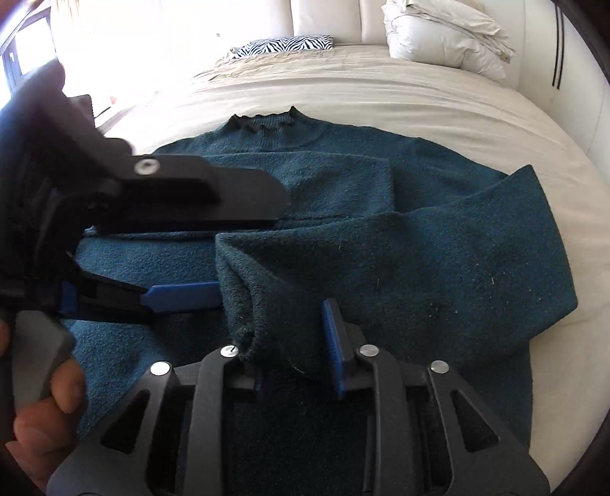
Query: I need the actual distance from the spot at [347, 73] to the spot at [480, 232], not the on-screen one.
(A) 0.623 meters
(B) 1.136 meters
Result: A
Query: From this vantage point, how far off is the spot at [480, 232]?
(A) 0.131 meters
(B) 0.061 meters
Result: A
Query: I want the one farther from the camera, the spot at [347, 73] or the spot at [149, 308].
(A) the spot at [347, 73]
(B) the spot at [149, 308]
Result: A
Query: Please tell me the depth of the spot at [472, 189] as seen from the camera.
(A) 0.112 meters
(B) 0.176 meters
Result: B
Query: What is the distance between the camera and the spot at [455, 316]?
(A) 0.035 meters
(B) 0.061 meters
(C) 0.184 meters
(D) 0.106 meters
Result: D
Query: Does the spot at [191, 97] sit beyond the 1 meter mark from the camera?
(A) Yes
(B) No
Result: B
